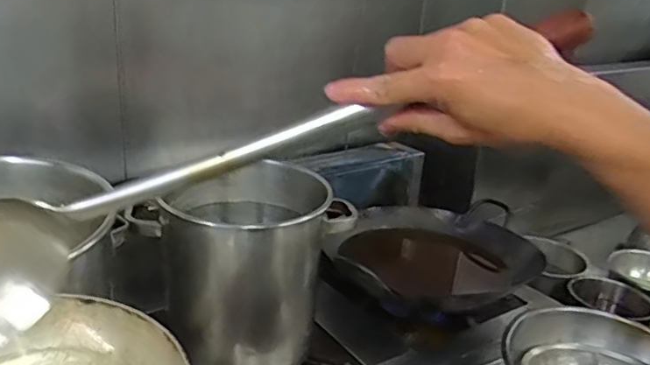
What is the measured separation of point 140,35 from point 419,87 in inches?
29.81

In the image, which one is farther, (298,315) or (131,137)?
(131,137)

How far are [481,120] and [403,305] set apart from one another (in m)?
0.653

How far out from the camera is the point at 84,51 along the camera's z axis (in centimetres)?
97.4

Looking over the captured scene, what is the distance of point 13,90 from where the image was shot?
0.914 metres

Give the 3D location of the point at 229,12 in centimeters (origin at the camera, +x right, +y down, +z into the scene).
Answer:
(-18.7, -33.1, 109.4)

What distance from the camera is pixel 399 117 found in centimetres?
42.1

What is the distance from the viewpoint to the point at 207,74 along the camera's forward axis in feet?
3.633

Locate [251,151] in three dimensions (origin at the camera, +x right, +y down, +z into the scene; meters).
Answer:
(-0.055, -0.023, 0.415)

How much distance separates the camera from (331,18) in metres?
1.351

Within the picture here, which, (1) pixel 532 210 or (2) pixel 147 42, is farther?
(1) pixel 532 210

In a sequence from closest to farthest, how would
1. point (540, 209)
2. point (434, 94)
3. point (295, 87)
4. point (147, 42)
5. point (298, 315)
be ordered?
point (434, 94) → point (298, 315) → point (147, 42) → point (295, 87) → point (540, 209)

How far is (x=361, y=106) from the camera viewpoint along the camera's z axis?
1.362ft

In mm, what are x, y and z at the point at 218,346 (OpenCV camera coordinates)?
(-153, 234, 795)

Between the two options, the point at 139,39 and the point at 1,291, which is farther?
the point at 139,39

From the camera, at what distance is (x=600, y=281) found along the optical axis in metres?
1.279

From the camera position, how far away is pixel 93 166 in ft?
3.331

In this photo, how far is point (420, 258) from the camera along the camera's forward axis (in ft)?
4.598

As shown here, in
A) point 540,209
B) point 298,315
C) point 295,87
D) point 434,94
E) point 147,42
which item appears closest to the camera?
point 434,94

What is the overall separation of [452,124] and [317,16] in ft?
3.321

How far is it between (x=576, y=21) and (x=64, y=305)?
1.583ft

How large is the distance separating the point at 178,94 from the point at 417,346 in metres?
0.636

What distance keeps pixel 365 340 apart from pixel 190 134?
52.6 centimetres
